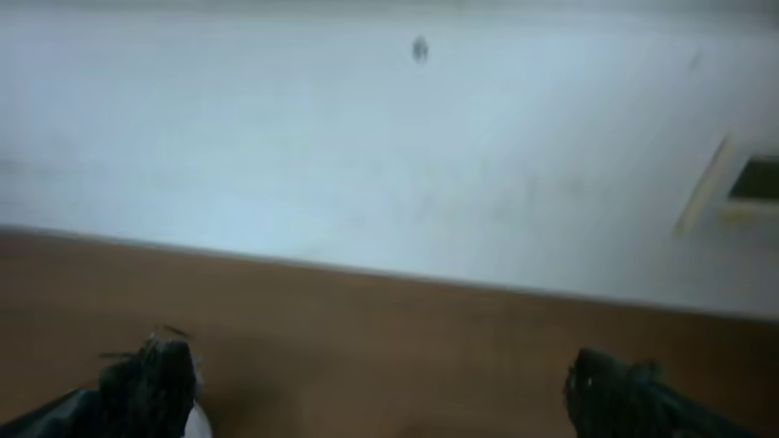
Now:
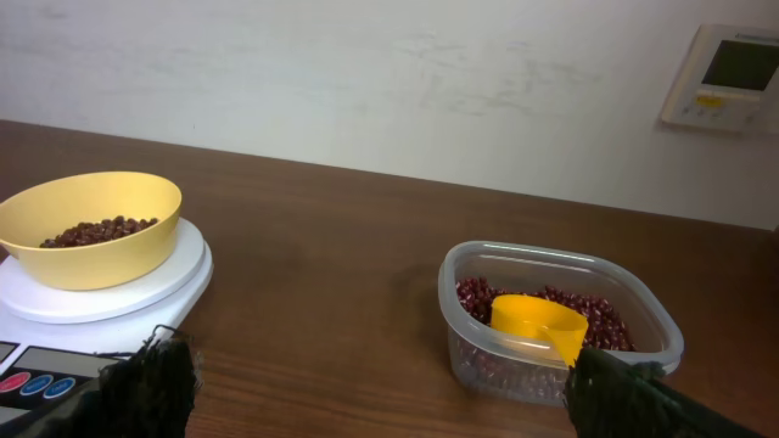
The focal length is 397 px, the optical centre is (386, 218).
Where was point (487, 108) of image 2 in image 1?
[488, 217]
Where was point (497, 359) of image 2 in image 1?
out of view
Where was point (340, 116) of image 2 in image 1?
[340, 222]
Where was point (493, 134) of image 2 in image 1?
[496, 239]
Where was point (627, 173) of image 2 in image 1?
[643, 273]
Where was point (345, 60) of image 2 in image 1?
[339, 175]
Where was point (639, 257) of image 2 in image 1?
hidden
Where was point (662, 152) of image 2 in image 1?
[683, 256]
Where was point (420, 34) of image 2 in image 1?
[413, 152]
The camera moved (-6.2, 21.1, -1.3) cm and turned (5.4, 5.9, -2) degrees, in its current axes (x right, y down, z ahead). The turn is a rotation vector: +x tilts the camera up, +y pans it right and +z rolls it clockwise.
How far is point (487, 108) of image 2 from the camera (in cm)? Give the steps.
Match in image 1: (488, 217)
Lens distortion: small
Corrected for the turn = (488, 217) rotated by (-5.4, -5.9, 2) degrees = (445, 257)
Parallax in y = 257 − 108 = 149 px
Pixels from centre = 257 − 218 = 39 px
Depth = (focal length × move down − pixels from centre × move ahead) / parallax = (397 × 21.1 − 39 × (-1.3)) / 149 = (8376.7 − (-50.7)) / 149 = 8427.4 / 149 = 56.6 cm
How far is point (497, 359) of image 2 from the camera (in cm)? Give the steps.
Match in image 1: out of view, so can't triangulate
Depth ≈ 25.6 cm
